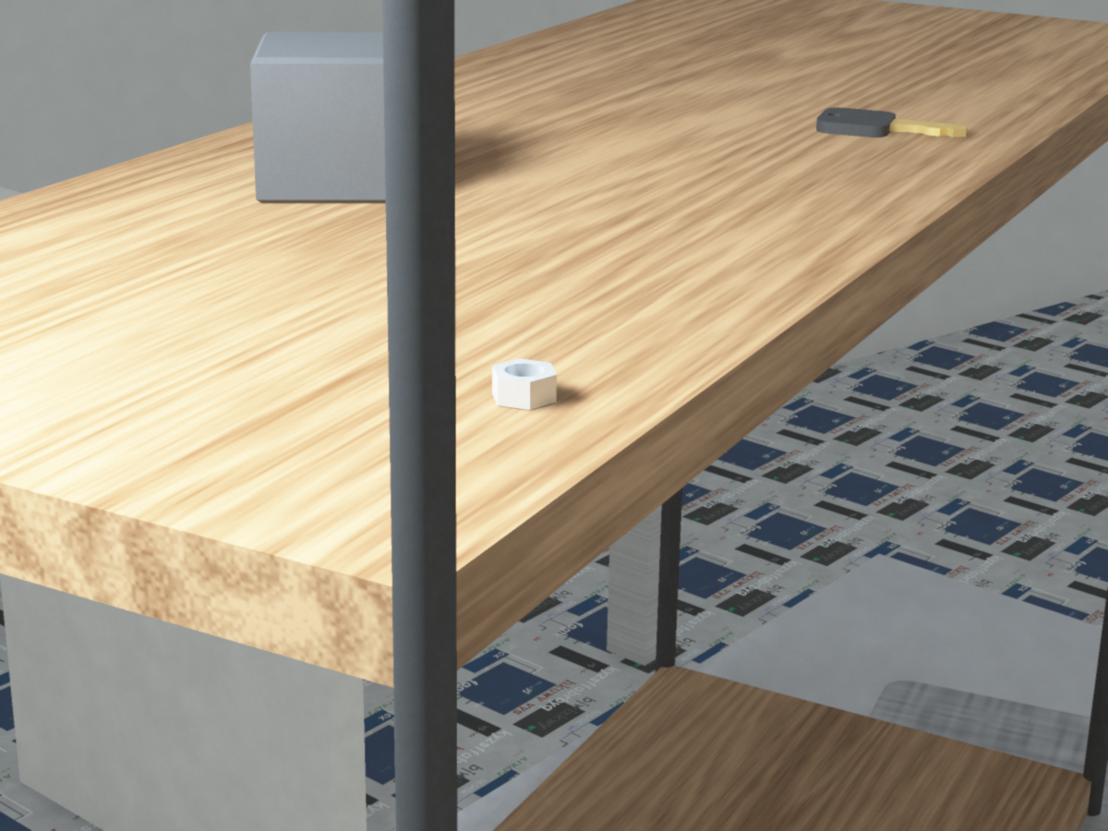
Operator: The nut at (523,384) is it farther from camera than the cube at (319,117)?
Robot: no
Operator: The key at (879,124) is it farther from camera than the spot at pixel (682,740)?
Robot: no
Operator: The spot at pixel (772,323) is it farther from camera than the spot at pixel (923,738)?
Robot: no
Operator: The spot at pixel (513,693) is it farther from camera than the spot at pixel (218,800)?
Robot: yes
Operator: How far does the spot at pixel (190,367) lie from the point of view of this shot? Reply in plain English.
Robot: The camera depth at the spot at pixel (190,367) is 33.1 cm.
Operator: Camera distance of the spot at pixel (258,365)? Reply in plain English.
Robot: The camera is separated from the spot at pixel (258,365) by 33.3 cm.
